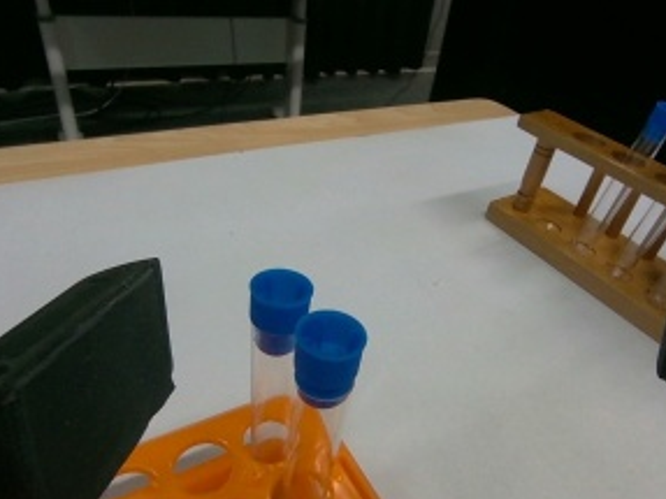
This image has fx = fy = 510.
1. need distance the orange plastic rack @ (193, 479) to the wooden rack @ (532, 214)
0.307 m
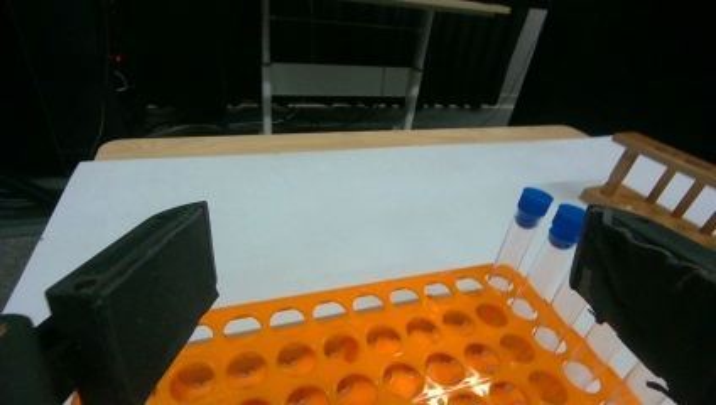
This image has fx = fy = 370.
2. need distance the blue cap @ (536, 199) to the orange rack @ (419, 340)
0.098 m
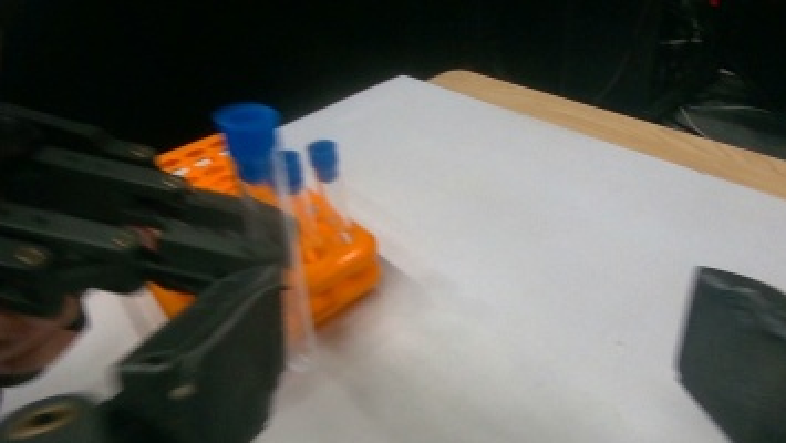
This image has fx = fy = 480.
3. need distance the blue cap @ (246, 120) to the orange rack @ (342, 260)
0.159 m
